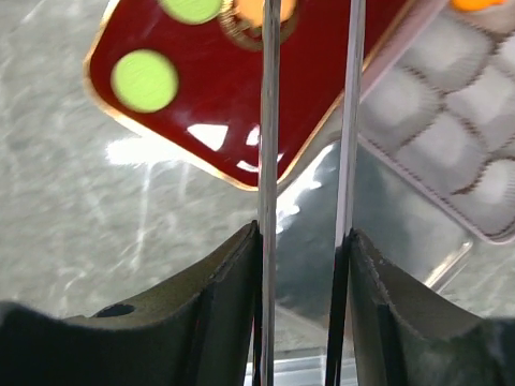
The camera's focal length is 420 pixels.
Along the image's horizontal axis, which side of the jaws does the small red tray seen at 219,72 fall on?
left
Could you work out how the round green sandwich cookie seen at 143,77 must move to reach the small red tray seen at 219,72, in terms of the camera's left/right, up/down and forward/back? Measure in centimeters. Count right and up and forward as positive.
[+5.3, +0.7, +1.3]
